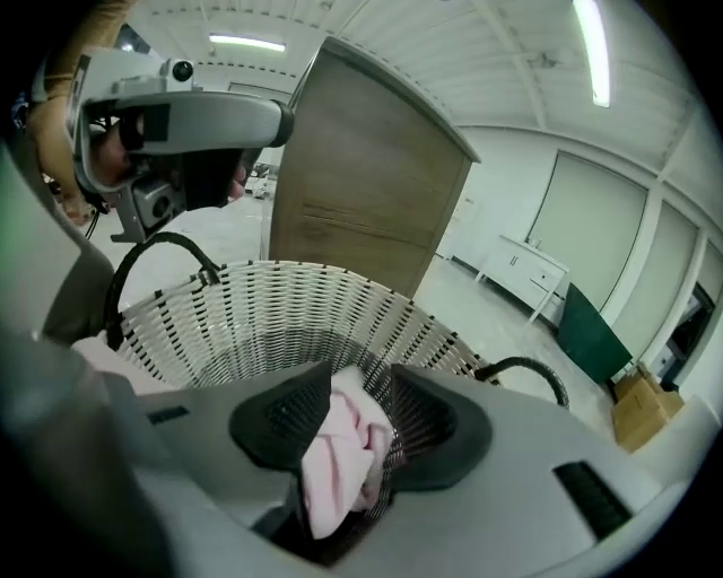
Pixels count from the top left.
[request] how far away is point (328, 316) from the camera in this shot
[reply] About 32.7 cm.
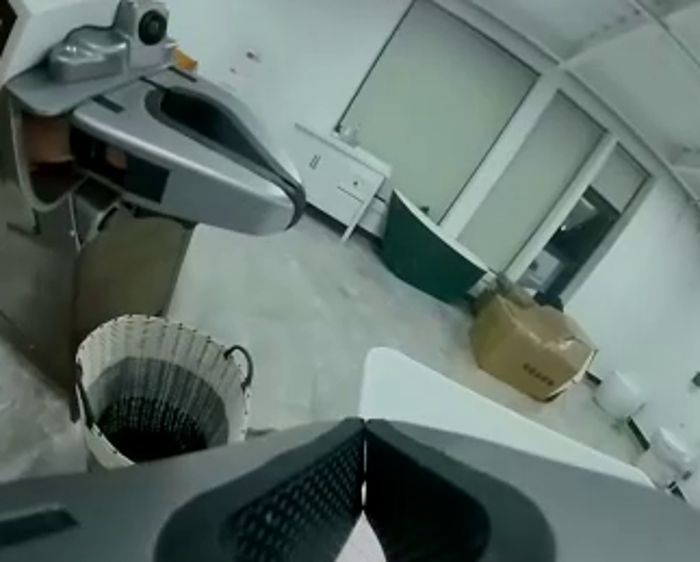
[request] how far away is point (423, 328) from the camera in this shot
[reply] About 248.7 cm.
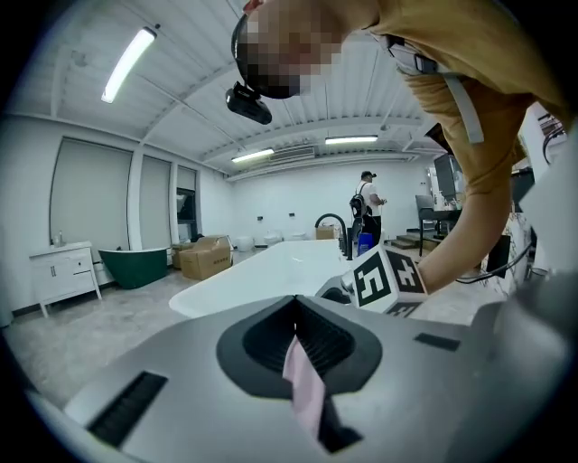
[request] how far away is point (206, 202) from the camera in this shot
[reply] About 353.0 cm.
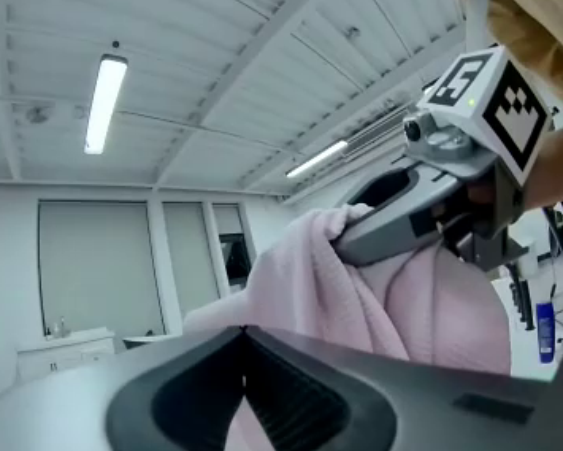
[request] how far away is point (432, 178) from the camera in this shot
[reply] About 15.6 cm.
